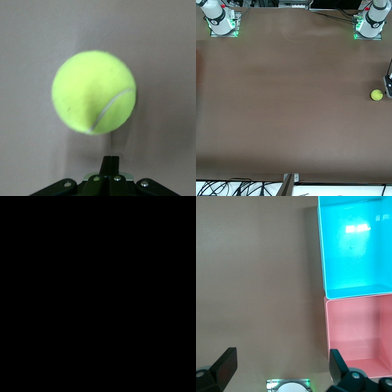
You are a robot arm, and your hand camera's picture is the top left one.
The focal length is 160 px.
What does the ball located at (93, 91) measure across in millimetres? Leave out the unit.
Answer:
70
